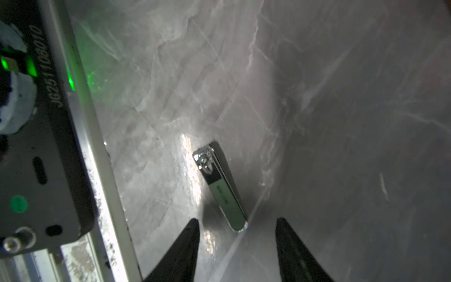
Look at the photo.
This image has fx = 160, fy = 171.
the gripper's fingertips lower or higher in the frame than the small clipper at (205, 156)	lower
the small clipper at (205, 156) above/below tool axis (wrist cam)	up 3cm
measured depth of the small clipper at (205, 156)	10cm
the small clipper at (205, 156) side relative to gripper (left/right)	left
